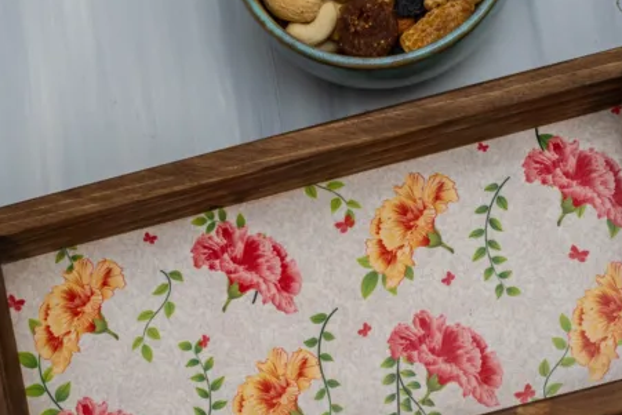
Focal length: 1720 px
What distance is the rectangular wooden tray near (304, 171) from the camera at? No need to be exact. Tell me briefly.
Estimated at 80 centimetres.

What distance is the dried fruit near (436, 24) from the camera at? No need to be exact. Tell me briefly.
Estimated at 79 centimetres.

What distance is the surface at (162, 236) from the camera at? No need to be exact. Tell me briefly.
Estimated at 82 centimetres.

What distance is the surface at (553, 196) from the camera at? No need to be exact. Tell me briefly.
Estimated at 80 centimetres.

What distance is the surface at (400, 31) from the camera at? No need to be exact. Tell me briefly.
Estimated at 80 centimetres.

What distance is the surface at (331, 250) from the camera at? No need to be exact. Tell me briefly.
Estimated at 81 centimetres.

